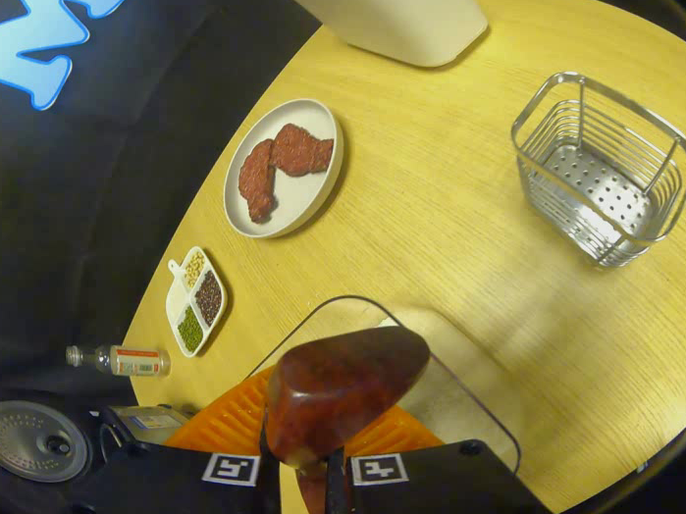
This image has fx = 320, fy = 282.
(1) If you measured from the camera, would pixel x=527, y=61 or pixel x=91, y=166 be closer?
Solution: Pixel x=527, y=61
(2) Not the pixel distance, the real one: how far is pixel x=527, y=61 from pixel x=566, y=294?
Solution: 25.9 centimetres
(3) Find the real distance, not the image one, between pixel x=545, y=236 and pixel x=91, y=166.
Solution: 70.9 centimetres
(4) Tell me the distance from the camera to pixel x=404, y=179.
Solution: 29.9 centimetres
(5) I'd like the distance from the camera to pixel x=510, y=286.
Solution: 22.0 centimetres
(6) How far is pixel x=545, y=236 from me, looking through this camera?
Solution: 20.9 centimetres
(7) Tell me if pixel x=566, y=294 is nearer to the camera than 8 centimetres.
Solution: No
